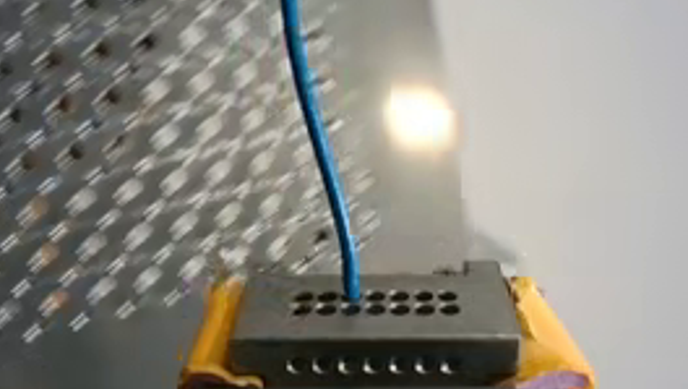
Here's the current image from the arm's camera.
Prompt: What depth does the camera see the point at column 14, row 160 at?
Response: The point at column 14, row 160 sits about 337 mm away.

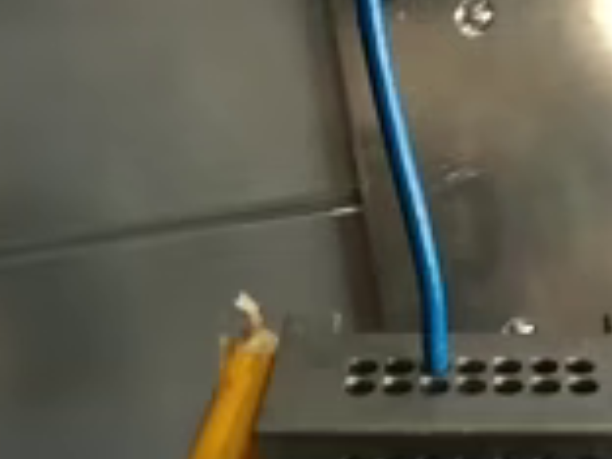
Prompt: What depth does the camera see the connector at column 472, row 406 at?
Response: The connector at column 472, row 406 sits about 113 mm away.

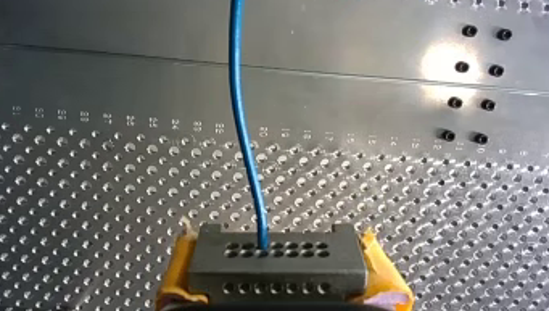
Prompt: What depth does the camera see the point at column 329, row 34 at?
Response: The point at column 329, row 34 sits about 420 mm away.

